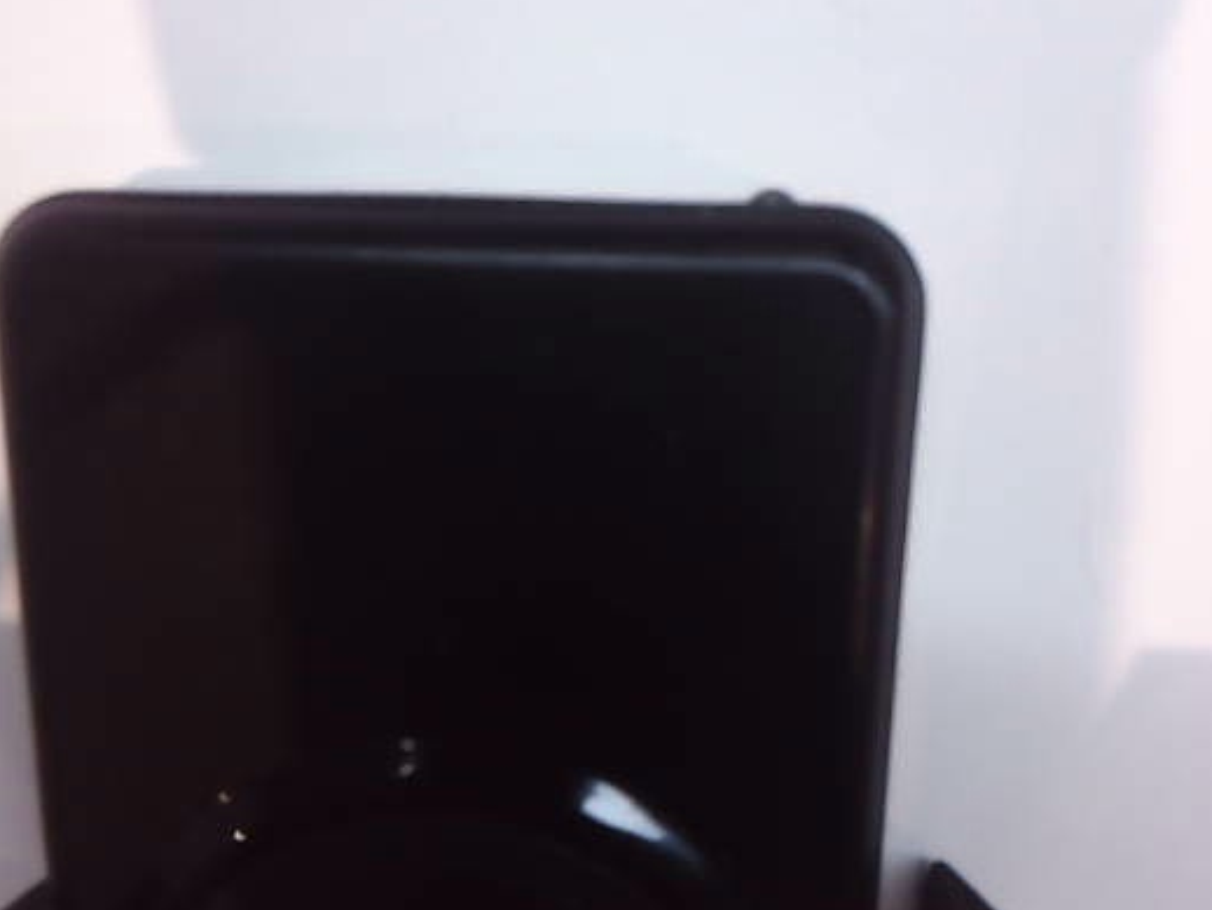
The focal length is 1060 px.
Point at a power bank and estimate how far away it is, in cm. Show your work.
Location: (450, 607)
Edges: (24, 609), (899, 618)
Size in pixels = √((899 - 24)² + (618 - 609)²) = 875 px
Actual size ≈ 7.0 cm
Distance = focal length · actual size / size in pixels = 1060 · 7.0 / 875 = 8.5 cm
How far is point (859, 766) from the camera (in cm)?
8.6
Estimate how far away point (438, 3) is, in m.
0.082
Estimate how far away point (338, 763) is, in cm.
8.6
